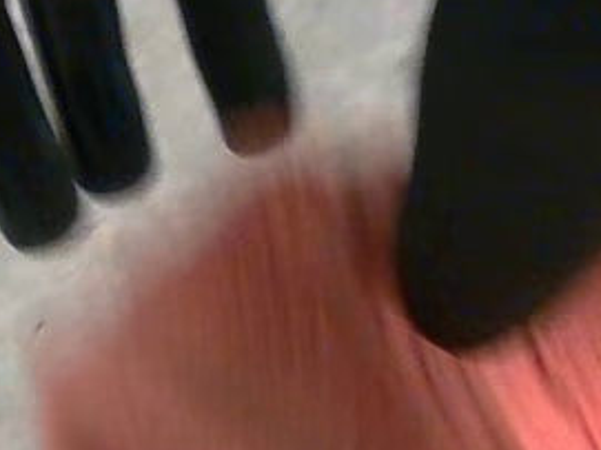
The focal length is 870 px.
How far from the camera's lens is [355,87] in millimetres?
622

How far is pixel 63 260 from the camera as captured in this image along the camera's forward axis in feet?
1.798

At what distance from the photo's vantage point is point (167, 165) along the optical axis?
1.880ft

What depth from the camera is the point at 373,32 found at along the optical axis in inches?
24.61

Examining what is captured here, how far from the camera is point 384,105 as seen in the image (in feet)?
2.074
